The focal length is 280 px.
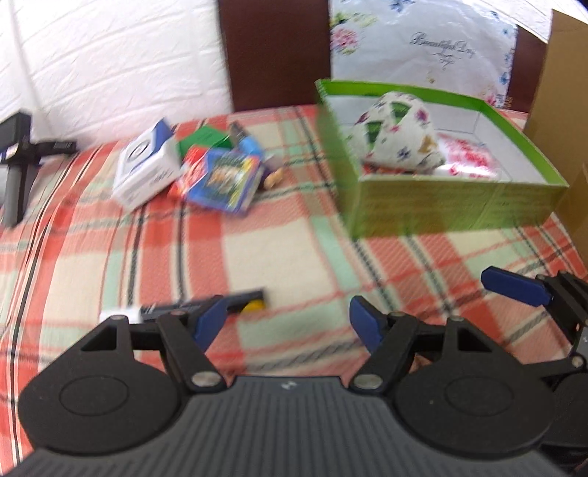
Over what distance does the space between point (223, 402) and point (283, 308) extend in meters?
0.140

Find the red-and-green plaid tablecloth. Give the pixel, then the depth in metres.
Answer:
[287,242], 0.229 metres

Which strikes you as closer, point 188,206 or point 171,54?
point 188,206

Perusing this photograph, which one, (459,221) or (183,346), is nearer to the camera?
(183,346)

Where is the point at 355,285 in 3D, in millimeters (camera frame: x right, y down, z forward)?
(52, 36, 199)

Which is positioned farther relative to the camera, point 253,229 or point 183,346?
point 253,229

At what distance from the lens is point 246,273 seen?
0.212m

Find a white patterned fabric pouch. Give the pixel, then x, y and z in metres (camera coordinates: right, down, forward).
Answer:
(397, 136), at (0.106, -0.097, 0.236)

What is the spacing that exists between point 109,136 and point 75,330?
0.384m

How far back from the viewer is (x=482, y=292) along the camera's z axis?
185 mm

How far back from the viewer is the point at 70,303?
189mm

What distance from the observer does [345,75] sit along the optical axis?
0.401 m

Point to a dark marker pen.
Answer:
(174, 307)

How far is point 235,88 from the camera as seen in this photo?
1.301 ft

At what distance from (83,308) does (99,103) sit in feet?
1.225

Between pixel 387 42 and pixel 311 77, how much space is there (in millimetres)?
153

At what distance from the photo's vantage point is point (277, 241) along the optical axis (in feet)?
0.754

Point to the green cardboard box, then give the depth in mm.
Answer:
(441, 206), 198 mm

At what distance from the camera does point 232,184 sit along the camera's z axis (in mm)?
245

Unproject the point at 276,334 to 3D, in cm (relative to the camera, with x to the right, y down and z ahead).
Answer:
(-0.7, 6.6, 17.8)

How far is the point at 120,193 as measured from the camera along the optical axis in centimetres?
24.5
